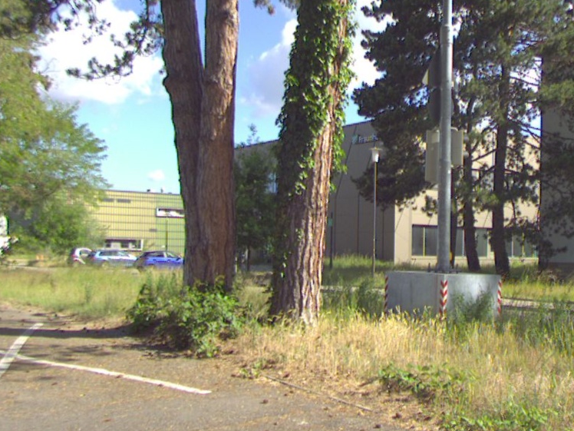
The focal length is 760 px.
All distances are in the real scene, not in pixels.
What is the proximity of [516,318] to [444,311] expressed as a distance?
107cm

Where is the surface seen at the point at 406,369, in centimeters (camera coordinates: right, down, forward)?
(115, 141, 718)

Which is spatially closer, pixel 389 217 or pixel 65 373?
pixel 65 373

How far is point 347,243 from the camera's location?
53.7 m

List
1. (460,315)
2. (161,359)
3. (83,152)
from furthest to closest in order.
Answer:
(83,152)
(460,315)
(161,359)

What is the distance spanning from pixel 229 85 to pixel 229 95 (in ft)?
0.41

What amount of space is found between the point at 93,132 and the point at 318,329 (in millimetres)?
32486

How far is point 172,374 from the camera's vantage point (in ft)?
26.1

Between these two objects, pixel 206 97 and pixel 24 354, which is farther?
pixel 206 97

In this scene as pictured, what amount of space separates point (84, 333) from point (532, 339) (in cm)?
619

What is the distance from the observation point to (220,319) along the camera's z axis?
9.98 meters

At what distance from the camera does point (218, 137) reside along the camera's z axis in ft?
34.7

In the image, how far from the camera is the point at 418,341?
919 cm

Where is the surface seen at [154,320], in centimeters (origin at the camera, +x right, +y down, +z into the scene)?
(-190, 148, 1117)

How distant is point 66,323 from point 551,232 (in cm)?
2523

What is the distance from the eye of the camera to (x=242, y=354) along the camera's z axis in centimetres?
891

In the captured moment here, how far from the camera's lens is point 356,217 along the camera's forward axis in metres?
52.9

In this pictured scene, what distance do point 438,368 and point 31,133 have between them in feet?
104

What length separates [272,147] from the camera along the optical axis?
1104 cm

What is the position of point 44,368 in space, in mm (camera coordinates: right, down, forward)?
(-2568, 1577, 8267)

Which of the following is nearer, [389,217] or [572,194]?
[572,194]

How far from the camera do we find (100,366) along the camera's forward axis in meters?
8.49

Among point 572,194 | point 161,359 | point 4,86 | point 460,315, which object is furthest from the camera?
point 4,86
